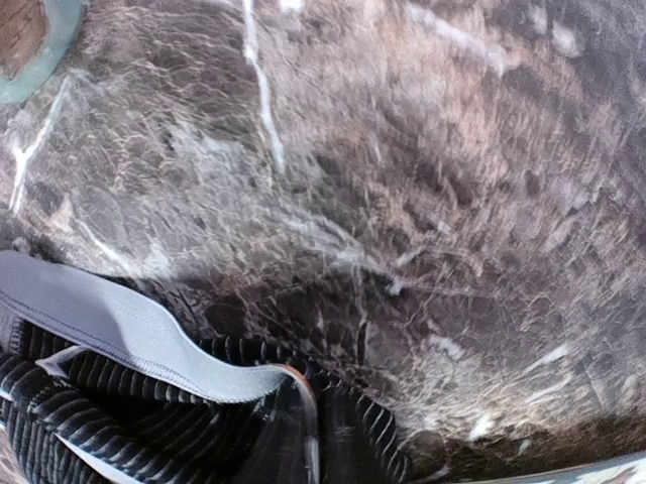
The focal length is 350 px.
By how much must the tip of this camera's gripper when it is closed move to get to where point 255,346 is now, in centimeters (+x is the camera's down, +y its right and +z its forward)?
(-1.5, -2.1, 2.2)

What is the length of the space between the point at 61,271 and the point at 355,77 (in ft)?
0.463

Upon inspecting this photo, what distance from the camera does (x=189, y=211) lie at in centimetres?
11.6

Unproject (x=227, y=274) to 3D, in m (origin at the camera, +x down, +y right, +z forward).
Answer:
(0.012, -0.030, 0.118)

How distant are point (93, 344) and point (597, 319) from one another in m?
0.207

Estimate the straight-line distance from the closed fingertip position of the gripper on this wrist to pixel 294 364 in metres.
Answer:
0.020

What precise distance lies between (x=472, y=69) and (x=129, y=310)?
15.3 centimetres

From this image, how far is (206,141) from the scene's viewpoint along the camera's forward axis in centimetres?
11.2

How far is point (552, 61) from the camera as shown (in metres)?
0.098

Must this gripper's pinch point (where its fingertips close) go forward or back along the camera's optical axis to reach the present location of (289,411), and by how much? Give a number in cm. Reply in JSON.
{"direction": "back", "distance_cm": 2.0}

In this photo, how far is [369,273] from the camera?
0.377 feet

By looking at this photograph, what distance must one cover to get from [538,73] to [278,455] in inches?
5.69

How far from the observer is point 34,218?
12.2 cm

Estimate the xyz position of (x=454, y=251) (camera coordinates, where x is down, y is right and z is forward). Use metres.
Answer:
(0.003, 0.048, 0.112)

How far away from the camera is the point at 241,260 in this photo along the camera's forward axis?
4.62 inches

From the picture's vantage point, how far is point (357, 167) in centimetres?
11.0

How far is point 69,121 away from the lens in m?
0.115

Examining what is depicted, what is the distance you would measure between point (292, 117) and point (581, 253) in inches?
4.77

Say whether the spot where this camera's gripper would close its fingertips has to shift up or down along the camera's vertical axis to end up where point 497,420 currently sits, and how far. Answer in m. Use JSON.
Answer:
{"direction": "down", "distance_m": 0.025}

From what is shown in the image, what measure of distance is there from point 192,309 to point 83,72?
0.361 ft

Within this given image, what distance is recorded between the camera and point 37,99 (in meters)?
0.114

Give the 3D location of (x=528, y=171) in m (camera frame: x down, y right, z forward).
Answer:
(-0.025, 0.077, 0.105)
